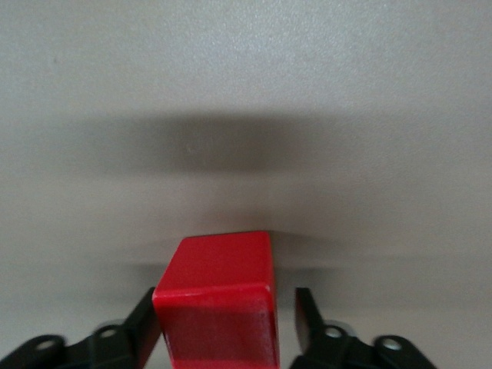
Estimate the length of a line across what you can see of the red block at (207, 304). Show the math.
Physical span ≈ 4.8 cm
Endpoints: (154, 308), (274, 299)
Span in the image = sqrt((274 - 154)^2 + (308 - 299)^2) = 120 px
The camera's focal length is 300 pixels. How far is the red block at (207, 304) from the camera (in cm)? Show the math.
Distance from the camera = focal length * physical span / span in the image = 300 * 4.8 / 120 = 12.0 cm
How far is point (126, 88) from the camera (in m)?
0.140
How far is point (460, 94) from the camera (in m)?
0.136
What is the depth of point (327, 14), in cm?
12.8
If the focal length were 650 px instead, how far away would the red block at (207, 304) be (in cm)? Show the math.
Distance from the camera = focal length * physical span / span in the image = 650 * 4.8 / 120 = 26.0 cm
